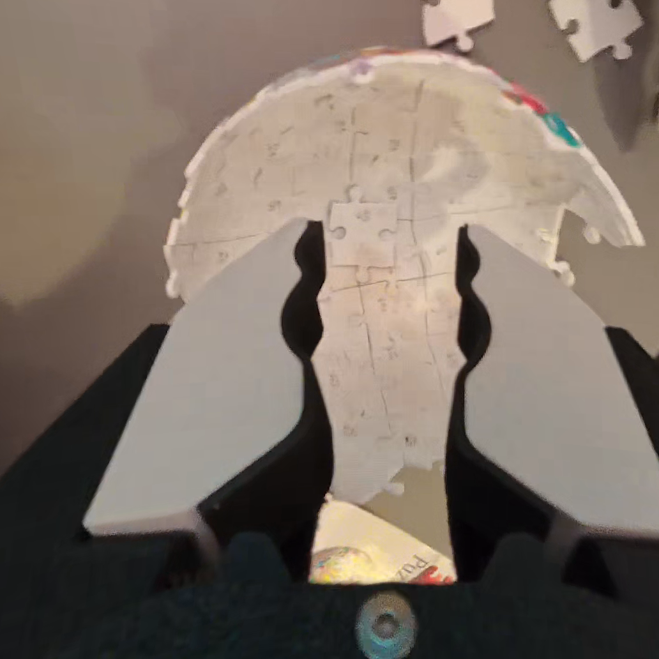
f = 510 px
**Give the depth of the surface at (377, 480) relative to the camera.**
I'd say 0.176 m.

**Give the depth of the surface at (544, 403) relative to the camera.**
I'd say 0.076 m.

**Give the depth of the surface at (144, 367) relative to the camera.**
I'd say 0.088 m.

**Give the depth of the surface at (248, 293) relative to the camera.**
I'd say 0.101 m.

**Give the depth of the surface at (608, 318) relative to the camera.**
I'd say 0.233 m.

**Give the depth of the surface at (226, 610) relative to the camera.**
I'd say 0.055 m.

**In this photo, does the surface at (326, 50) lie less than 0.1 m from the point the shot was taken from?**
No.

